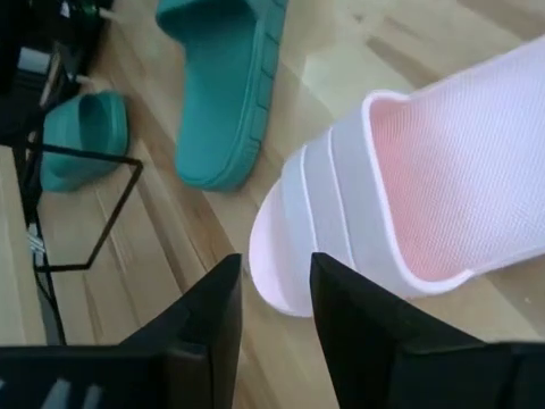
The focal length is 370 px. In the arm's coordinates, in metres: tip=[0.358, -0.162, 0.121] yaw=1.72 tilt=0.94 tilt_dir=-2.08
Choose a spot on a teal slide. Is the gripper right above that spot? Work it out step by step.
Teal slide: pixel (227, 30)
Spot straight below the gripper: (391, 265)
Offset right in the image ≈ -0.139 m
Offset up in the image ≈ 0.191 m
Image right, in the arm's axes = (cos(yaw), sin(yaw)) = (cos(1.72), sin(1.72)) = (-0.149, 0.989)
Image up, in the arm's axes = (-sin(yaw), cos(yaw)) = (-0.989, -0.149)
Move = offset right · image right + offset up · image up = -0.139 · (-0.149, 0.989) + 0.191 · (-0.989, -0.149) = (-0.168, -0.166) m
Goal = tip + move = (0.358, -0.162) + (-0.168, -0.166) = (0.190, -0.328) m
Length of the move = √((-0.168)² + (-0.166)²) = 0.236 m
Lined up (within 0.02 m)? 0.236 ≥ 0.02, so no
